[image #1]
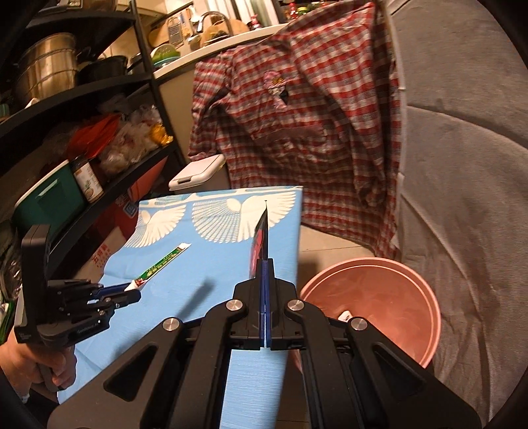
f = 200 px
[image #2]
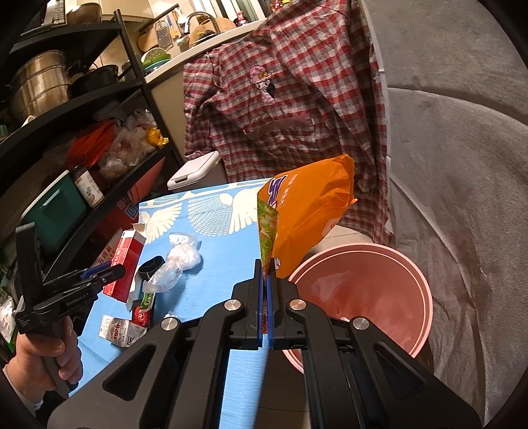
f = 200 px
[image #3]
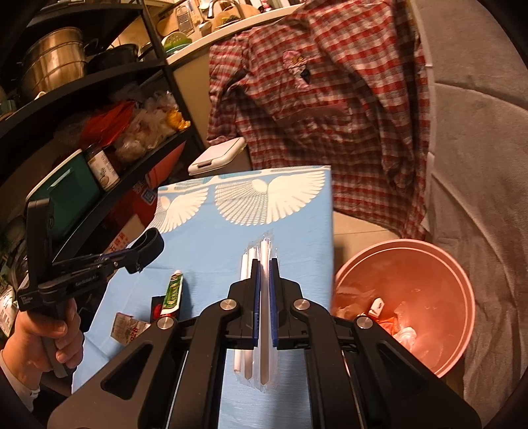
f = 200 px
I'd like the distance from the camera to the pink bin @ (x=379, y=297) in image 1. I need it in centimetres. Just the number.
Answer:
34.2
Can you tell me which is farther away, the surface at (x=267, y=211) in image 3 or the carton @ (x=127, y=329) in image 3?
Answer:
surface at (x=267, y=211) in image 3
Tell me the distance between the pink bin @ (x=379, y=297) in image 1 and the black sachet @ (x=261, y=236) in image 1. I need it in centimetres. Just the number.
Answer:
34.2
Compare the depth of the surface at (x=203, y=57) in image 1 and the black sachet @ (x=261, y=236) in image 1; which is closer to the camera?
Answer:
black sachet @ (x=261, y=236) in image 1
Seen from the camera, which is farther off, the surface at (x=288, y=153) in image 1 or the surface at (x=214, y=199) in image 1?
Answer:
surface at (x=288, y=153) in image 1
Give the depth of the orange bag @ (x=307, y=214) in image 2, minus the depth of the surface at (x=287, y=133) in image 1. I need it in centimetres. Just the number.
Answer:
-50.7
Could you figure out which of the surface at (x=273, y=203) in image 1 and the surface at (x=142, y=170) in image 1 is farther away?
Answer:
surface at (x=142, y=170) in image 1
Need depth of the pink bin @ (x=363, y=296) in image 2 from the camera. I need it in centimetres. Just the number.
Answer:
38.9
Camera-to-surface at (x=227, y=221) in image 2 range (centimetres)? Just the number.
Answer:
44.4
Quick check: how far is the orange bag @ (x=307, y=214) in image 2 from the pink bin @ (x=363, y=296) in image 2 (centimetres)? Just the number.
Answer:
37.1
